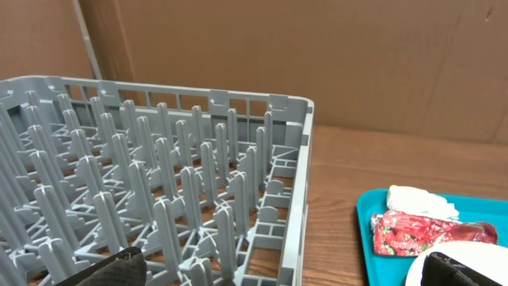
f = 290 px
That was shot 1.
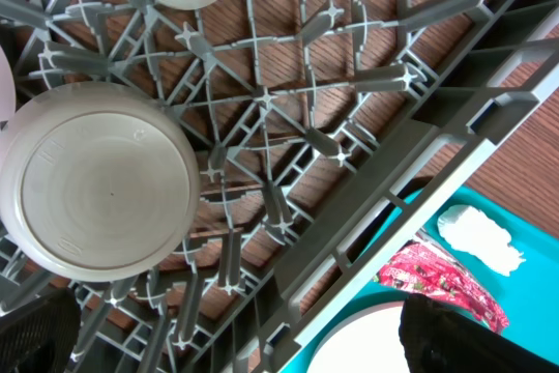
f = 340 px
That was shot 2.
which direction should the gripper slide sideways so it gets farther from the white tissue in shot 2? left
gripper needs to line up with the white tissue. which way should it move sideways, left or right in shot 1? right
